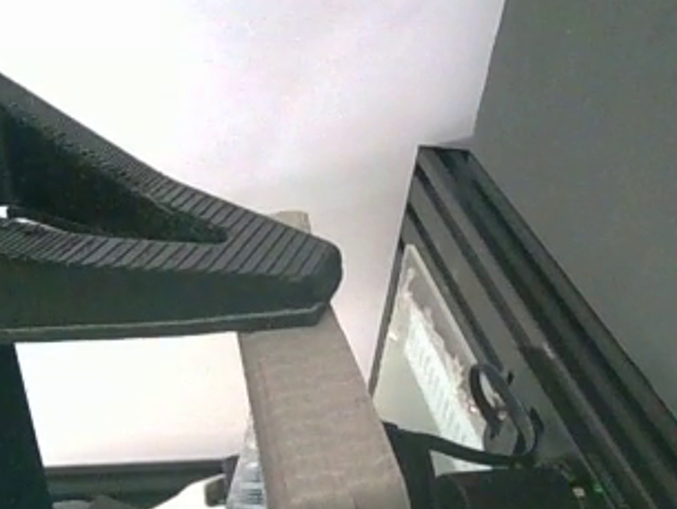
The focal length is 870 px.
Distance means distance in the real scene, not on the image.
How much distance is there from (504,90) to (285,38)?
150 millimetres

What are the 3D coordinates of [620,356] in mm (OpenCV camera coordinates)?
(120, 43, 360)

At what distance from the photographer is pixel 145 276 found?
4.29 inches

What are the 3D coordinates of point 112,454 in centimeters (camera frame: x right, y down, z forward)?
(-18.3, 16.2, 70.7)

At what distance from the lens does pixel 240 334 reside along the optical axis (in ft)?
0.37

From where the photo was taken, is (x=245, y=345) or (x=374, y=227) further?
(x=374, y=227)

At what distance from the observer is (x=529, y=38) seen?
453 millimetres

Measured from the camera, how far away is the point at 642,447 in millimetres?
330

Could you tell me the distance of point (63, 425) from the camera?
0.68 m

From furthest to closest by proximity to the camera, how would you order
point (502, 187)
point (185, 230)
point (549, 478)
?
point (502, 187)
point (549, 478)
point (185, 230)

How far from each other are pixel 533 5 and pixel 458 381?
21.3 centimetres

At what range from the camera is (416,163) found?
0.62 meters

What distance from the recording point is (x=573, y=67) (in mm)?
407

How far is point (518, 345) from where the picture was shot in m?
0.43

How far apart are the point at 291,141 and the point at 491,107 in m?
0.15

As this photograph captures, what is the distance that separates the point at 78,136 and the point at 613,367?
0.28 meters

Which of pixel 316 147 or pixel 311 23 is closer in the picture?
pixel 311 23

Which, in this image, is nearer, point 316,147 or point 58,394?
point 316,147

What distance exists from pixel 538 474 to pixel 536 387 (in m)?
0.06

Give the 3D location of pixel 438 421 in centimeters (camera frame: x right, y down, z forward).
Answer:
(6.4, 10.6, 54.6)

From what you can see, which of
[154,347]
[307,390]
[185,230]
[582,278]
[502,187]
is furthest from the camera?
[154,347]

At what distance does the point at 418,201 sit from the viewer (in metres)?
0.60

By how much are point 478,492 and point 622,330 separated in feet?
0.30
